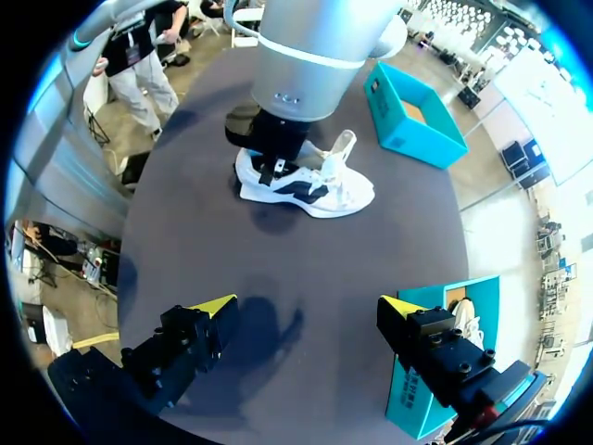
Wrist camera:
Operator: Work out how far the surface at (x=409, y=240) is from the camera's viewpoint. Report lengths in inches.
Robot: 17.7 inches
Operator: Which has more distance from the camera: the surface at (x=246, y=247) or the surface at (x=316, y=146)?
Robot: the surface at (x=316, y=146)
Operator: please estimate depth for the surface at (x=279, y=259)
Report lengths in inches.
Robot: 14.5 inches
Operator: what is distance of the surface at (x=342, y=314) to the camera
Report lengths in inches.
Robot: 14.3 inches
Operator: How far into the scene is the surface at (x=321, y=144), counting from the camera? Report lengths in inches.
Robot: 18.6 inches
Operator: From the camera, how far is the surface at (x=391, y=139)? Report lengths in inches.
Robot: 19.1 inches
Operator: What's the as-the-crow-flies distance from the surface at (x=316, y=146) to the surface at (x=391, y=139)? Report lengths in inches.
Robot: 8.8 inches
